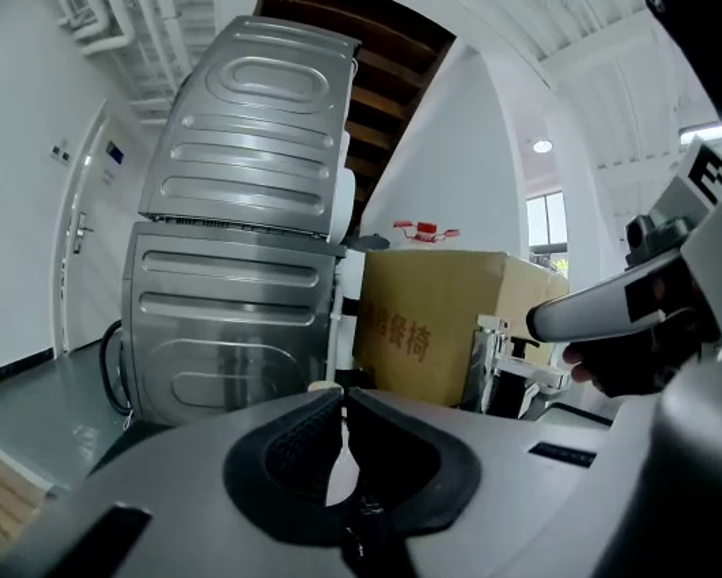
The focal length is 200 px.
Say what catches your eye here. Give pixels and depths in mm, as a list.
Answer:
- washing machine (248,208): 402 mm

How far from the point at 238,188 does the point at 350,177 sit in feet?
1.02

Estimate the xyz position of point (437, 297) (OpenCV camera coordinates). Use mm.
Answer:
(174, 19, 458)

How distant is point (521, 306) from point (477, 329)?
0.17 m

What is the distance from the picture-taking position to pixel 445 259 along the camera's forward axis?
446mm

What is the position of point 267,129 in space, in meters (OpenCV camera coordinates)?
(-0.225, -0.396, 0.401)

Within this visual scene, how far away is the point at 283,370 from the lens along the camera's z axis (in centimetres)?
45.2

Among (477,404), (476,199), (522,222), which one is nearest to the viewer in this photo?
(477,404)

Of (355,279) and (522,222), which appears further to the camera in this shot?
(355,279)

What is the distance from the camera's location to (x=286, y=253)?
44.3 cm

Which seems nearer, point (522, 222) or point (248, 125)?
point (248, 125)

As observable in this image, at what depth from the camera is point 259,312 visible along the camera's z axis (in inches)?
16.71

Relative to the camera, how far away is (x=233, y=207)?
388 millimetres

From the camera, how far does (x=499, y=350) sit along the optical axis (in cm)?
28.0

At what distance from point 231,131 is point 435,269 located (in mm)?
595

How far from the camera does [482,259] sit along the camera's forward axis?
0.37 m

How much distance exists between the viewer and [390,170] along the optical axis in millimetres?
1775

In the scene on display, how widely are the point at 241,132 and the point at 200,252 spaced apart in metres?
0.31
